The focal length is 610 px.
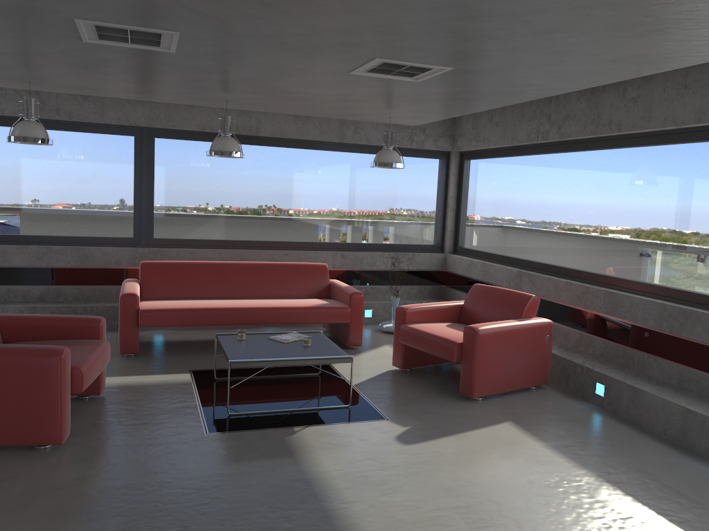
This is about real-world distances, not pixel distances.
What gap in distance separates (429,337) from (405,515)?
7.88ft

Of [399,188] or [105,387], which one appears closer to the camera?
[105,387]

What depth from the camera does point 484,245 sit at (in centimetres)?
840

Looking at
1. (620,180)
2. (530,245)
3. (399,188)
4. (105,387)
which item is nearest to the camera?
(105,387)

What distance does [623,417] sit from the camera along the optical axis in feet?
17.0

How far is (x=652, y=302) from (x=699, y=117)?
1.59m

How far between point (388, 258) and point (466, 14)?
591 centimetres

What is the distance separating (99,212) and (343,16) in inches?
216

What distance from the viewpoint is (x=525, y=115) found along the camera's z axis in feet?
23.6

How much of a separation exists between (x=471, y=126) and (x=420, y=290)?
2.42 meters

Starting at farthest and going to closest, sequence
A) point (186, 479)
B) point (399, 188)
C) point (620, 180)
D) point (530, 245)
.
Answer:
point (399, 188) > point (530, 245) > point (620, 180) > point (186, 479)

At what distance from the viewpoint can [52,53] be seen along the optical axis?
435cm

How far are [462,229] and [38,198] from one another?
5594 mm

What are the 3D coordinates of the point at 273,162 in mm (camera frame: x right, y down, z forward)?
(-1087, -1374, 8206)

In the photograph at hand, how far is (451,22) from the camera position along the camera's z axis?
10.2ft

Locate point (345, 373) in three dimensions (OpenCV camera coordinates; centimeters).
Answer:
(-9, 106, 607)

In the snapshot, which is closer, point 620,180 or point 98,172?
point 620,180

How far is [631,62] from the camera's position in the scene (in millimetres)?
3754

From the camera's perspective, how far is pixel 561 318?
6.54 meters

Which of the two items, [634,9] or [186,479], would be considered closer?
[634,9]

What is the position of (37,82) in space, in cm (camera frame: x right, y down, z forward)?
(-293, -170, 569)

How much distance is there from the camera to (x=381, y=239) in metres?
8.85

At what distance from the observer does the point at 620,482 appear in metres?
3.95
